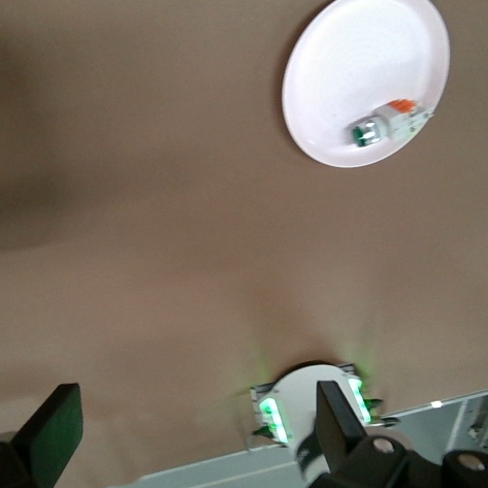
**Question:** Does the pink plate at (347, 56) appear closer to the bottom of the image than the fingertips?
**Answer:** no

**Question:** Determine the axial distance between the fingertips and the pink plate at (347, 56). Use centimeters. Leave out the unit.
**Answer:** 28.3

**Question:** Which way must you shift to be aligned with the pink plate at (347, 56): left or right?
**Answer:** right

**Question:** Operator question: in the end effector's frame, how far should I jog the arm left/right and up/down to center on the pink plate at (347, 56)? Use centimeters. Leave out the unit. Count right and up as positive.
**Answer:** (14.3, 22.7)

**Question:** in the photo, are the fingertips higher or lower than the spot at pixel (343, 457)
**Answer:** higher

